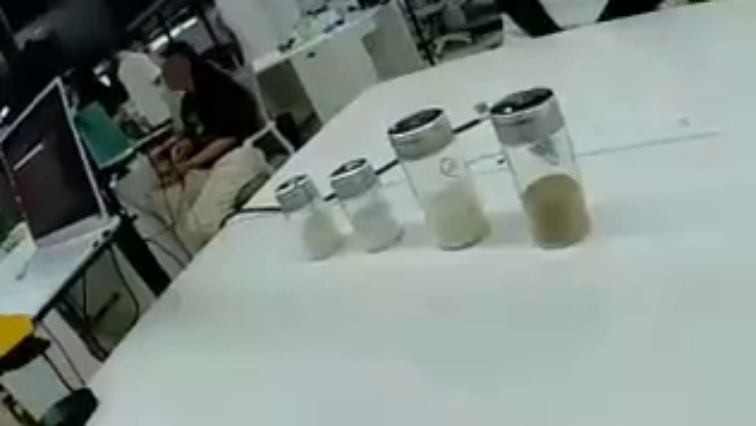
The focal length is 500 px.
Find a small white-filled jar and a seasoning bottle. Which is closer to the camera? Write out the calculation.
Small white-filled jar: at (355, 183), depth ≈ 49.1 cm
Seasoning bottle: at (525, 118), depth ≈ 35.8 cm
Depths: 35.8 < 49.1
Answer: seasoning bottle
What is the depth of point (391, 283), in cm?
46.7
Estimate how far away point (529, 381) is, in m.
0.31
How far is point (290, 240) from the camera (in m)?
0.65
